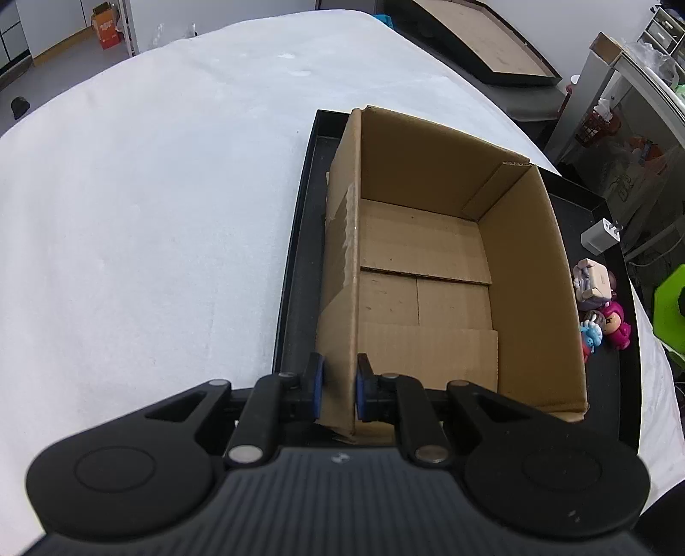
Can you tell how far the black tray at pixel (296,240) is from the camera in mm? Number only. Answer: 243
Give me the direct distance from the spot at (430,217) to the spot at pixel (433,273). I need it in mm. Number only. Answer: 54
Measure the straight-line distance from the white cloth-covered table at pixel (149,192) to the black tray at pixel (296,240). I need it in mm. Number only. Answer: 159
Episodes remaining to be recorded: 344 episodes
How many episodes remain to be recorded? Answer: There are 344 episodes remaining to be recorded.
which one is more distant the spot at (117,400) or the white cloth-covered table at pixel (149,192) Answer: white cloth-covered table at pixel (149,192)
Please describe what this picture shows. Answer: The picture shows a black gripper gripping the side of an open, empty cardboard box that rests in a black tray on a white-covered table, with several small toy-like objects to the right.
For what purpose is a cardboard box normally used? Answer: Storing or transporting items
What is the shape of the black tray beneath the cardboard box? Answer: Rectangular
